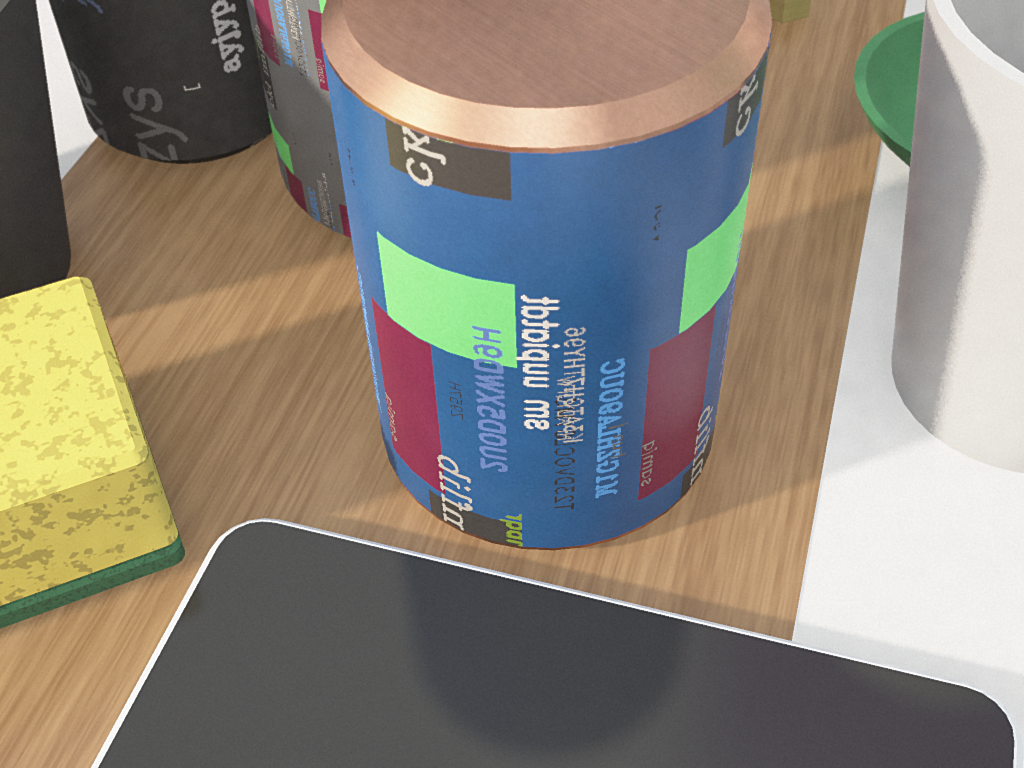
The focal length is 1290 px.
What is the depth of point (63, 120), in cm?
37.4
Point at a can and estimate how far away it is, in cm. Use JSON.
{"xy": [546, 246], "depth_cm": 20.2}
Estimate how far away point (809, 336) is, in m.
0.31
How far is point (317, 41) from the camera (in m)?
0.28
